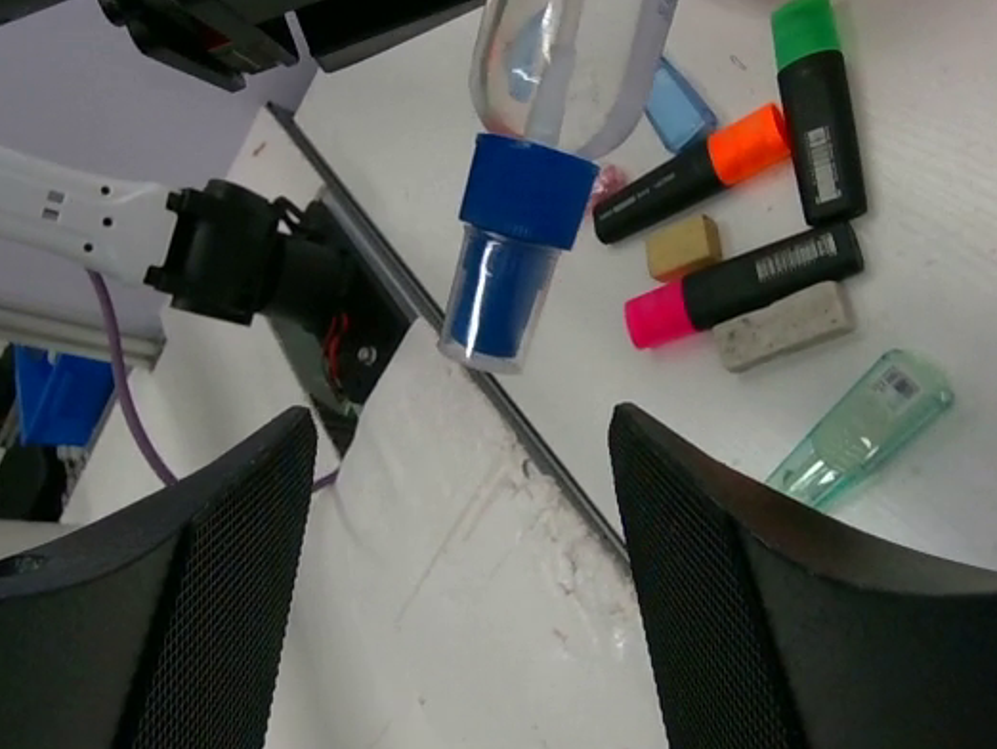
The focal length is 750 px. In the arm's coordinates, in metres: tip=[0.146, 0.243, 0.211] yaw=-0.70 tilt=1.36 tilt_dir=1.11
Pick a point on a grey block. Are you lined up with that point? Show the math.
Grey block: at (812, 316)
Going straight down, the gripper lands at: (873, 496)
Gap right in the image: about -0.005 m
Gap up in the image: about 0.070 m
Image right, in the arm's axes = (cos(yaw), sin(yaw)) = (cos(-0.70), sin(-0.70)) = (0.765, -0.644)
Image up, in the arm's axes = (-sin(yaw), cos(yaw)) = (0.644, 0.765)
Move = gap right * image right + gap up * image up = -0.005 * (0.765, -0.644) + 0.070 * (0.644, 0.765) = (0.041, 0.057) m
Target = tip + move = (0.146, 0.243) + (0.041, 0.057) = (0.187, 0.300) m
Length of the move = sqrt(0.041^2 + 0.057^2) = 0.070 m
Lined up (within 0.02 m)? 0.070 >= 0.02, so no
